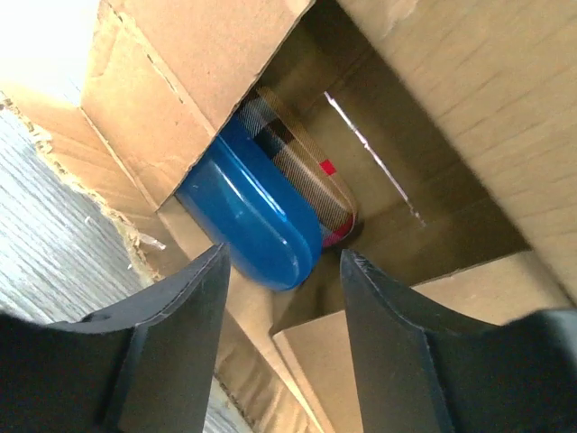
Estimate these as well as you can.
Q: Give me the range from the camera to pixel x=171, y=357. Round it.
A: 8 centimeters from the camera.
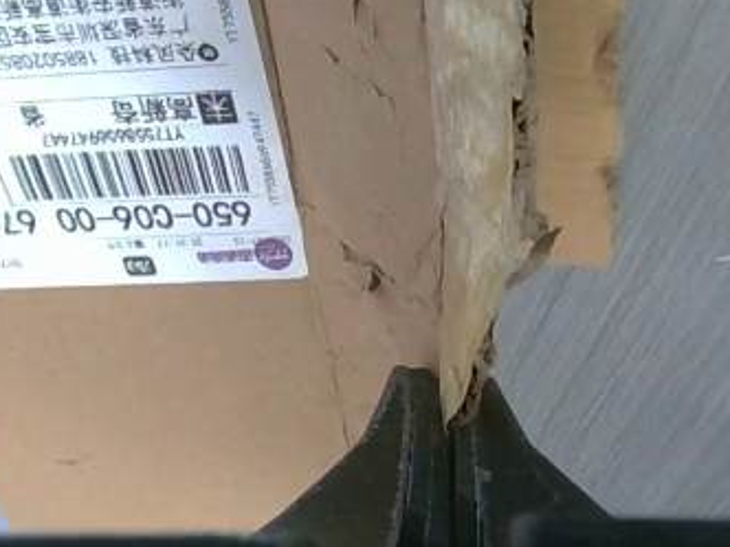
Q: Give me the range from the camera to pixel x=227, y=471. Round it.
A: 18 centimeters from the camera.
